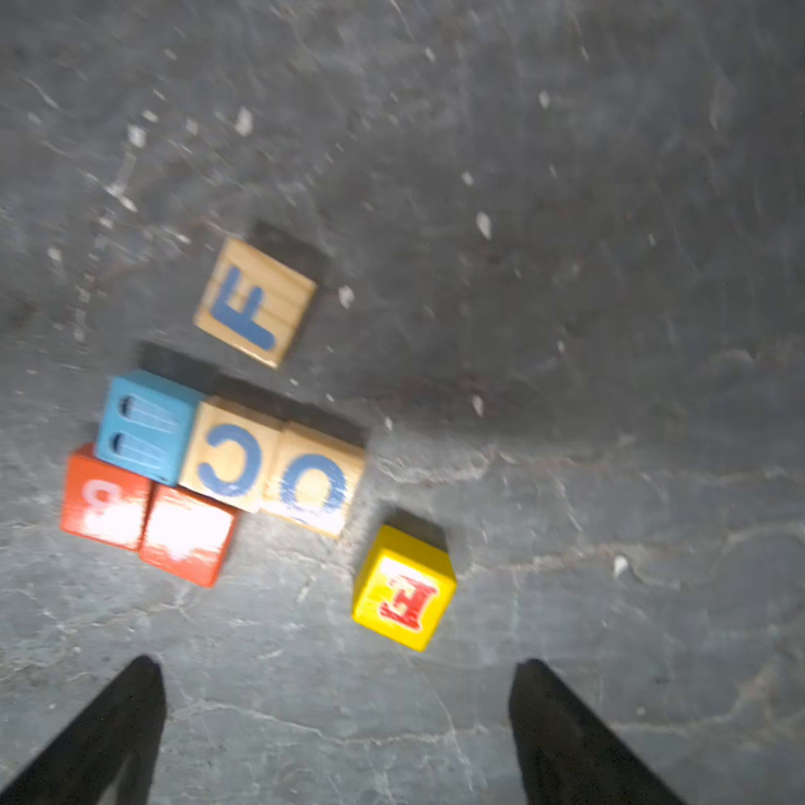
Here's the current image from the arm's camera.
gripper-frame vertical shift to the plain wooden block at (237, 435): Up by 1 cm
the yellow block at (406, 575) forward offset from the jaw tips along the gripper's axis: 6 cm
the yellow block at (406, 575) lateral side relative to the gripper: Right
the plain wooden block at (237, 435) approach depth from the fingertips: 8 cm
